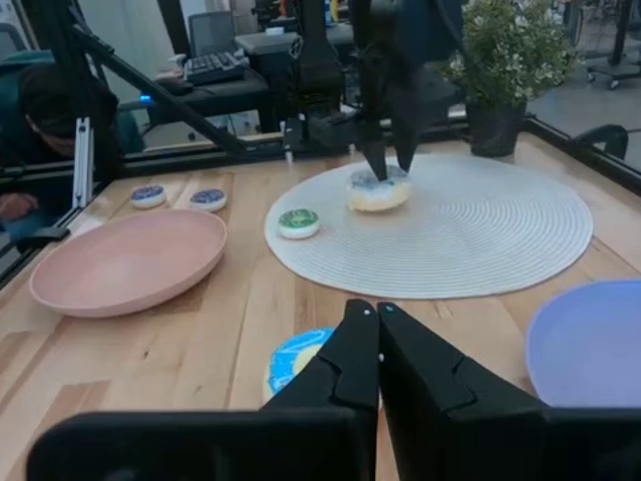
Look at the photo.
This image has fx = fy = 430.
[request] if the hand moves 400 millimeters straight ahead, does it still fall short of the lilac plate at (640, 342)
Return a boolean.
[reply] false
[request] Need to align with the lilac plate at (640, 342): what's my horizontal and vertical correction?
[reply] 205 millimeters right; 114 millimeters down
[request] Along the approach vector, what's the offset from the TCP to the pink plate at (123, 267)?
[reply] 332 millimeters
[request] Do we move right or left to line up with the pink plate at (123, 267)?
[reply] left
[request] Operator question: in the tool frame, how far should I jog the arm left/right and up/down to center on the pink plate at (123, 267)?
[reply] 236 millimeters left; 132 millimeters down
